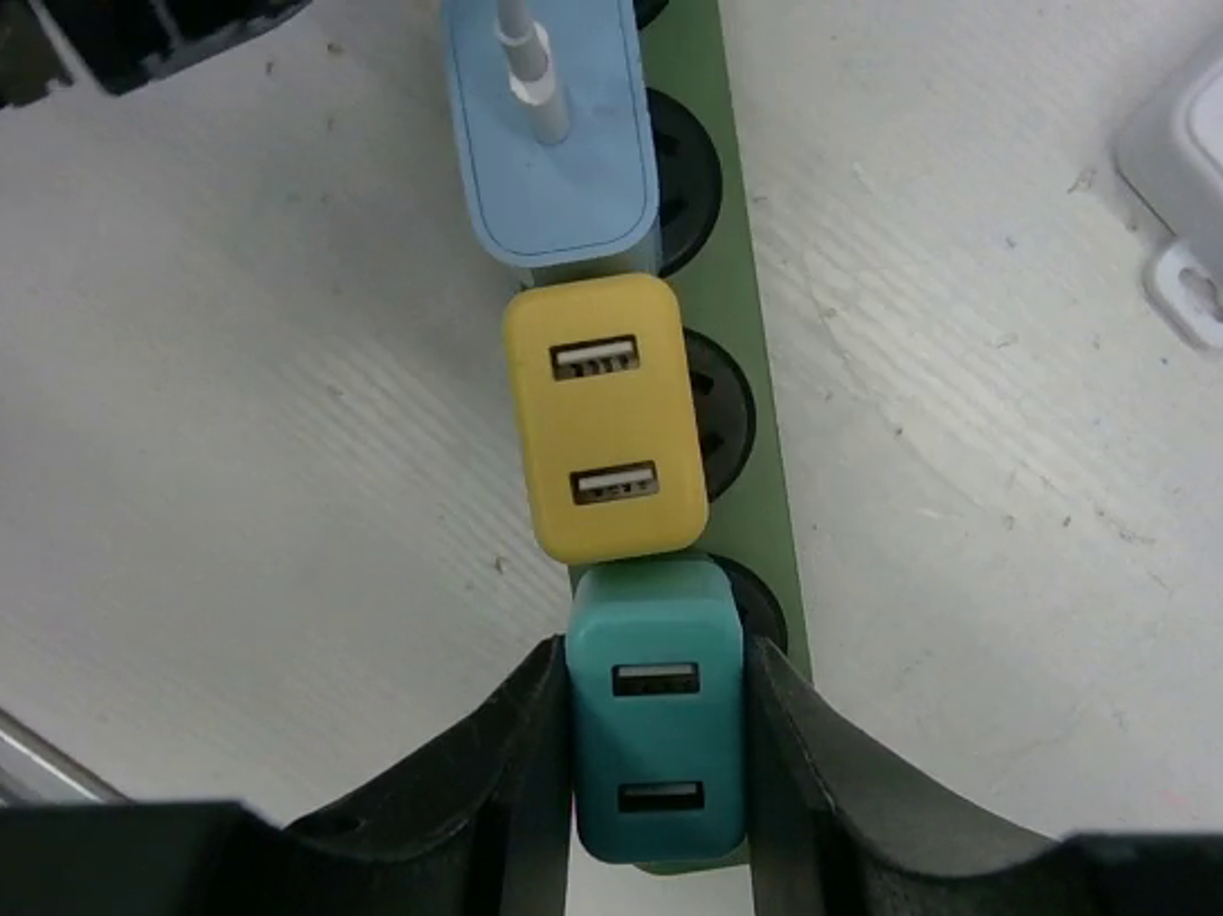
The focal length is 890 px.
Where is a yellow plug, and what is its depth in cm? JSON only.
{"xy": [593, 346], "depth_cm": 12.4}
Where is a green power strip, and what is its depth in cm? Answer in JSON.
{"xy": [683, 43], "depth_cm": 15.6}
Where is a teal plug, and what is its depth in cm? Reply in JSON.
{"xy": [654, 638], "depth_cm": 12.4}
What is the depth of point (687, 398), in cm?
12.6
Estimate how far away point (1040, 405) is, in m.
0.203
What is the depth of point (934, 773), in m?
0.221
